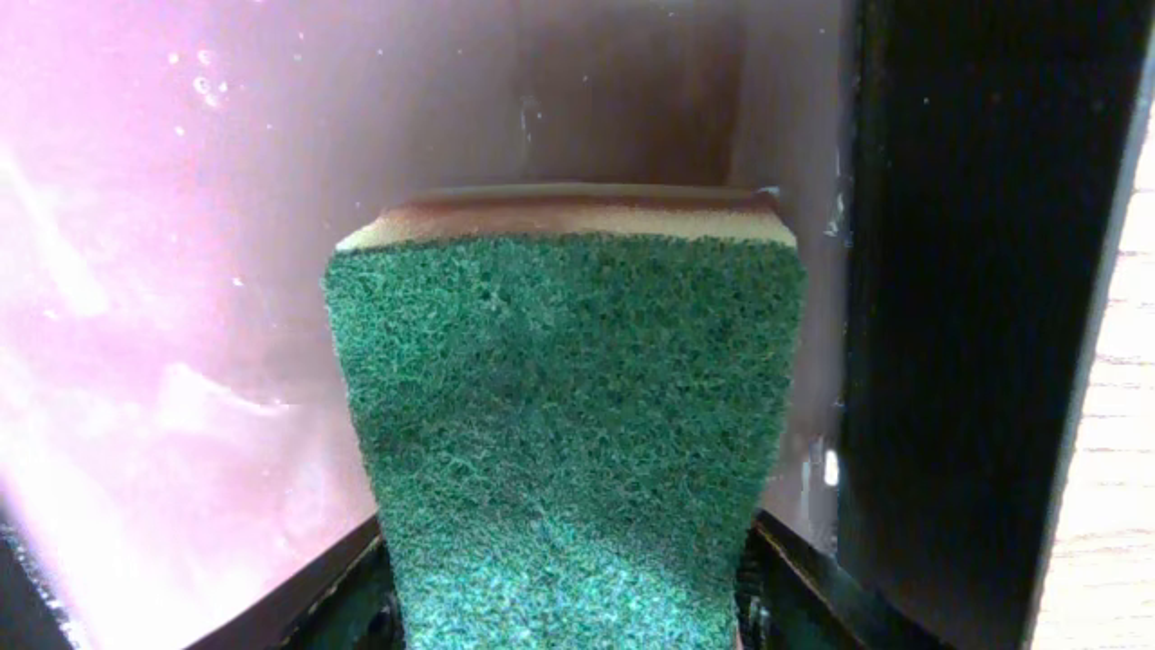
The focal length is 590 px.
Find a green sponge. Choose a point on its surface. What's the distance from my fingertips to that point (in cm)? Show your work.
Where the fingertips would meet: at (570, 537), depth ≈ 9.5 cm
Green sponge: at (569, 434), depth ≈ 7.2 cm
Ahead = object depth - fingertip depth = 7.2 - 9.5 = -2.3 cm
Right of the fingertips ≈ 0.0 cm
Down from the fingertips ≈ -2.1 cm
Distance = √(ahead² + right² + down²) = √((-2.3)² + 0.0² + (-2.1)²) = 3.1 cm
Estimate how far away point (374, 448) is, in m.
0.074
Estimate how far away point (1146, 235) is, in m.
0.088
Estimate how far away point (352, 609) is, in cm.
7.1
